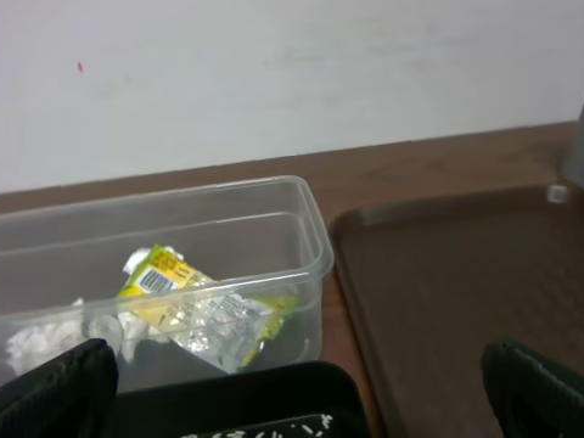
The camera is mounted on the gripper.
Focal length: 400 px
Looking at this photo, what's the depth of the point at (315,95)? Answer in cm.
About 58.3 cm from the camera.

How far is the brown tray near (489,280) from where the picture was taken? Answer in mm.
Approximately 347 mm.

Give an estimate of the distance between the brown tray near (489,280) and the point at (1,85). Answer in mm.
Around 639 mm, point to point.

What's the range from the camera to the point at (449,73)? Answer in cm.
I'd say 58.7 cm.

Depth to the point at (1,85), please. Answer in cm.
That's 53.2 cm.

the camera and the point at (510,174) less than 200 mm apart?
Nope.

